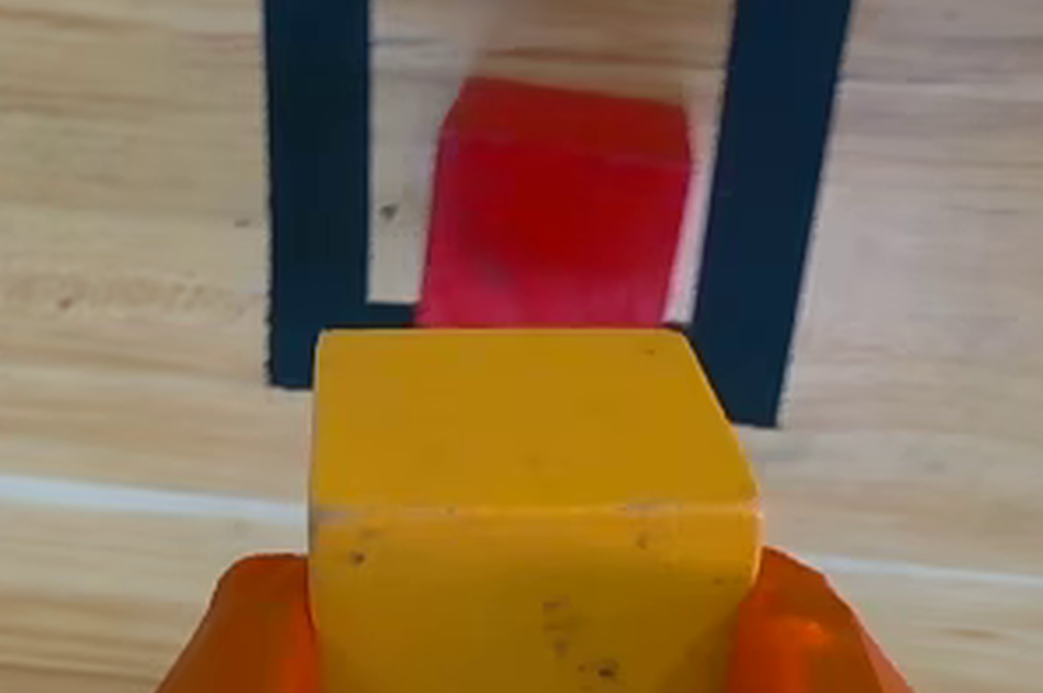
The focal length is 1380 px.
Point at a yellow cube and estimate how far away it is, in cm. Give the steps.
Location: (533, 491)
Endpoints: (313, 579), (750, 579)
Apparent span = 750 - 313 = 437 px
Physical span ≈ 4.1 cm
Depth = focal length · physical span / apparent span = 1380 · 4.1 / 437 = 12.9 cm
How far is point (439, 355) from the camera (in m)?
0.145
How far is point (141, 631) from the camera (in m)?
0.314
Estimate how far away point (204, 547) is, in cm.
30.1
